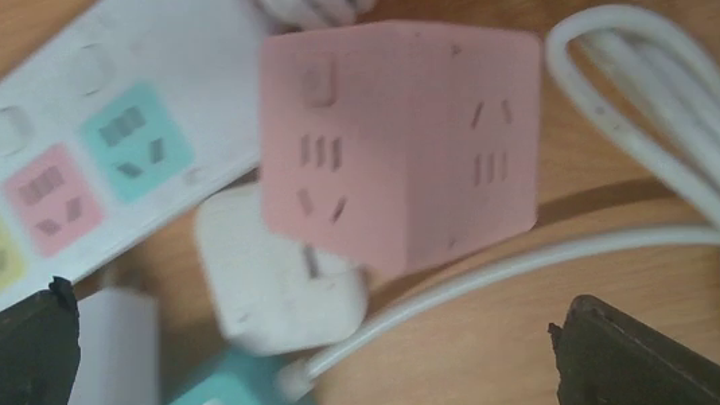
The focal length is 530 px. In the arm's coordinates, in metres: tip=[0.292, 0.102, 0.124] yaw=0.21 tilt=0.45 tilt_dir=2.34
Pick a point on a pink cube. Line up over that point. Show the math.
Pink cube: pixel (400, 125)
Where the gripper would land: (354, 262)
Offset right in the image ≈ 0.011 m
Offset up in the image ≈ 0.034 m
Image right, in the arm's axes = (cos(yaw), sin(yaw)) = (cos(0.21), sin(0.21)) = (0.978, 0.208)
Image up, in the arm's axes = (-sin(yaw), cos(yaw)) = (-0.208, 0.978)
Move = offset right * image right + offset up * image up = 0.011 * (0.978, 0.208) + 0.034 * (-0.208, 0.978) = (0.004, 0.036) m
Target = tip + move = (0.292, 0.102) + (0.004, 0.036) = (0.296, 0.138) m
Distance to move = sqrt(0.004^2 + 0.036^2) = 0.036 m
Lined up before the move (within 0.02 m)? 0.036 >= 0.02, so no
